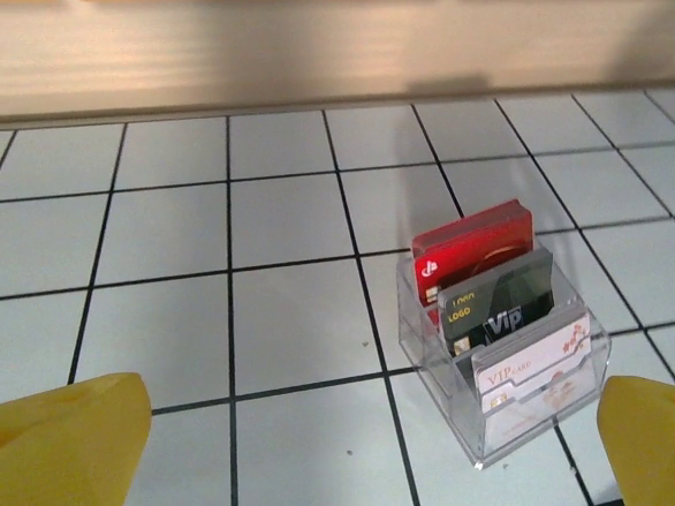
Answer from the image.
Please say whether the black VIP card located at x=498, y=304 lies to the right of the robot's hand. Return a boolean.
True
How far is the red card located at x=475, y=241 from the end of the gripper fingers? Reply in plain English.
The straight-line distance between the gripper tips and the red card located at x=475, y=241 is 20.4 cm.
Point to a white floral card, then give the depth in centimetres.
x=536, y=362, 27.0 cm
